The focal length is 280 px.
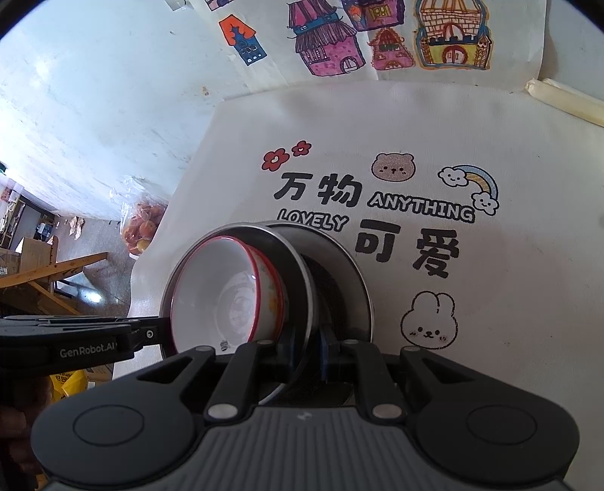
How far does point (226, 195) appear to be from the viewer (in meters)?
0.30

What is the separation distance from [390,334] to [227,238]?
126mm

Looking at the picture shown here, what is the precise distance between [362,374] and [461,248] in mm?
155

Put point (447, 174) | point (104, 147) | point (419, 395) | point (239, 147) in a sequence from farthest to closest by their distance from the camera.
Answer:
point (104, 147), point (239, 147), point (447, 174), point (419, 395)

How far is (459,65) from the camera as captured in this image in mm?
211

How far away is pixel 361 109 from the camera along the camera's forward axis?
0.875 ft

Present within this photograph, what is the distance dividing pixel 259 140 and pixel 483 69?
0.901 ft

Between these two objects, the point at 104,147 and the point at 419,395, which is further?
the point at 104,147

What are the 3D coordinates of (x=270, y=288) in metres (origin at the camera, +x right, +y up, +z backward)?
(-0.017, -0.013, -0.134)

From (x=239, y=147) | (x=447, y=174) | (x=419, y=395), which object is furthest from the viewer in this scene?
(x=239, y=147)

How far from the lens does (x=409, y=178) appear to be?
0.22m

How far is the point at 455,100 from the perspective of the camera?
0.23m

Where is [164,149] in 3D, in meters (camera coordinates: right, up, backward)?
(-0.345, 0.275, -0.580)

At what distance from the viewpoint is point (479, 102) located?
21.4 cm

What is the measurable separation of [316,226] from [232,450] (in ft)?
0.68

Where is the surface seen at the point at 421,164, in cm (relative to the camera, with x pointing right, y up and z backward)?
(10.1, 8.5, -22.0)

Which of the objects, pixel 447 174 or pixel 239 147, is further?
pixel 239 147

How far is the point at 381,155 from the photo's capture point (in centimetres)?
23.8

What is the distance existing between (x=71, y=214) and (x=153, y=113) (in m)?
2.75

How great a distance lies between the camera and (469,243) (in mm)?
183

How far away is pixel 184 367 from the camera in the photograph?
7.8cm

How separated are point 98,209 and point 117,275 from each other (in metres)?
0.49

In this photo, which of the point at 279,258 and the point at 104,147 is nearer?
the point at 279,258
